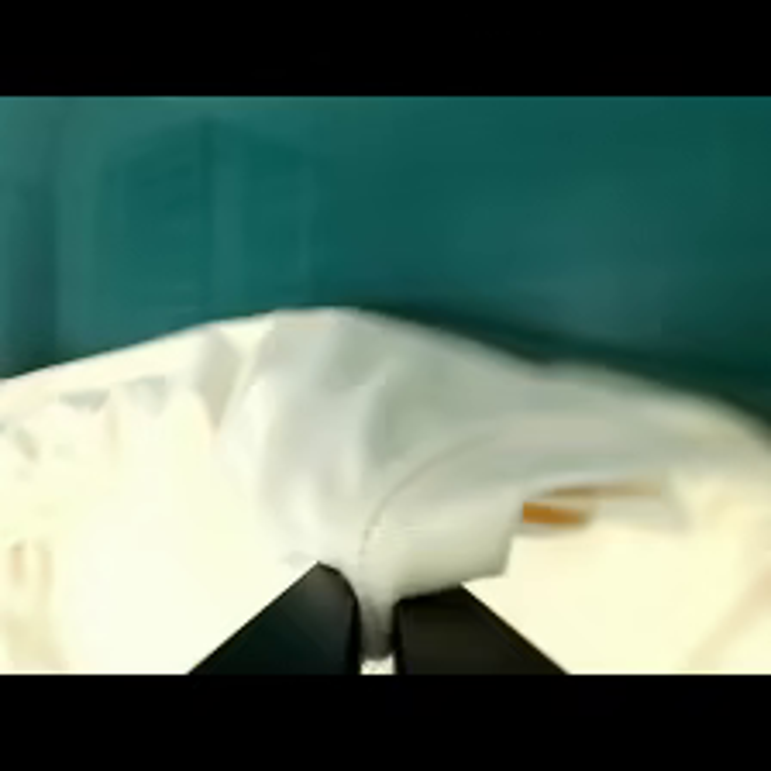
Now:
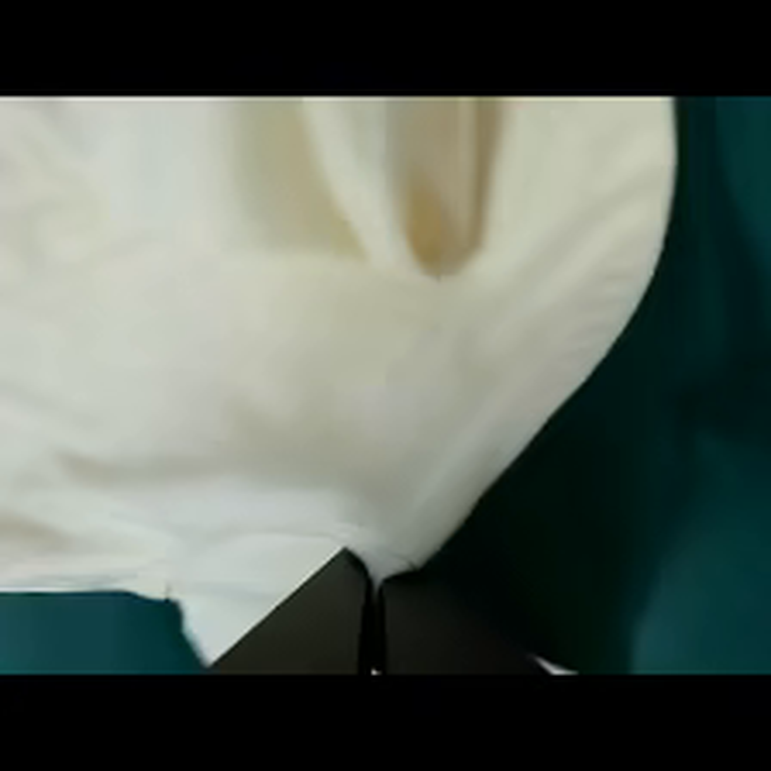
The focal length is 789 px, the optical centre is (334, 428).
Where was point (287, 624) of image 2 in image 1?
on the gripper
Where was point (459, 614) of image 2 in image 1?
on the gripper
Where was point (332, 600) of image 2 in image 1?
on the gripper
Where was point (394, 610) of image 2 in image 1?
on the gripper
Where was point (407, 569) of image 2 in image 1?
on the gripper
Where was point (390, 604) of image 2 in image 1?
on the gripper
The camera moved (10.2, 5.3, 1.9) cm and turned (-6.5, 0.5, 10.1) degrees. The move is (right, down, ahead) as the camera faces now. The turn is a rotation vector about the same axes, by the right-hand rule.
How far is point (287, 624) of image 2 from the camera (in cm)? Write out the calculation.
Match in image 1: it moves with the camera, so can't triangulate
Depth ~ 14.2 cm
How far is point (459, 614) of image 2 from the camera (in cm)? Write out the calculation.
Match in image 1: it moves with the camera, so can't triangulate
Depth ~ 14.8 cm
